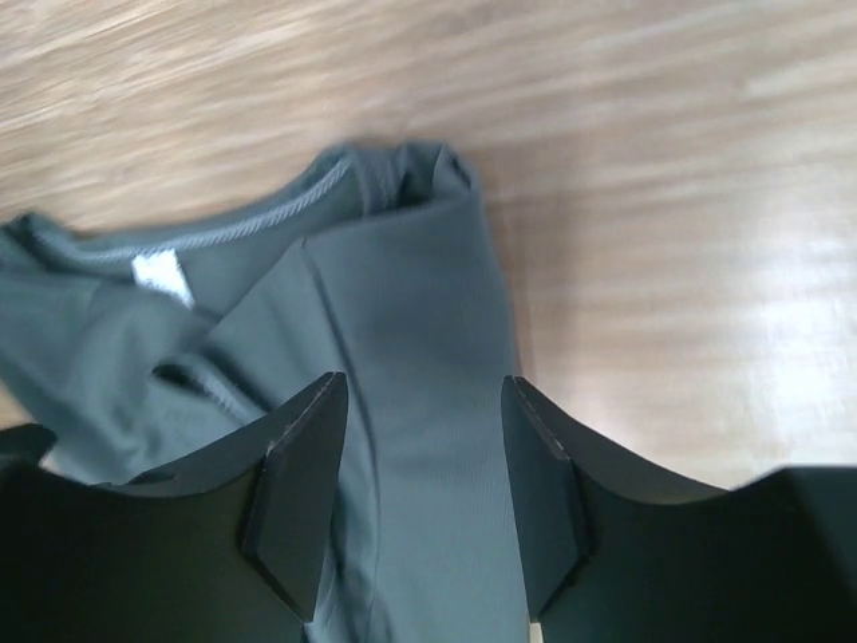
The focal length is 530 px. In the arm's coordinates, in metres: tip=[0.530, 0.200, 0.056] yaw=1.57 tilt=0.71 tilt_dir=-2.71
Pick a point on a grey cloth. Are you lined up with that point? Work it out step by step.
Grey cloth: at (362, 273)
Going straight down, the gripper lands at: (449, 357)
Gap right in the image ≈ -0.029 m
Gap up in the image ≈ 0.027 m
Image right, in the arm's axes = (cos(yaw), sin(yaw)) = (cos(1.57), sin(1.57)) = (0.001, 1.000)
Image up, in the arm's axes = (-sin(yaw), cos(yaw)) = (-1.000, 0.001)
Move = gap right × image right + gap up × image up = -0.029 × (0.001, 1.000) + 0.027 × (-1.000, 0.001) = (-0.027, -0.029) m
New position = tip + move = (0.530, 0.200) + (-0.027, -0.029) = (0.503, 0.171) m
Distance to move = √((-0.027)² + (-0.029)²) = 0.040 m
Lined up (within 0.02 m)? 0.040 ≥ 0.02, so no
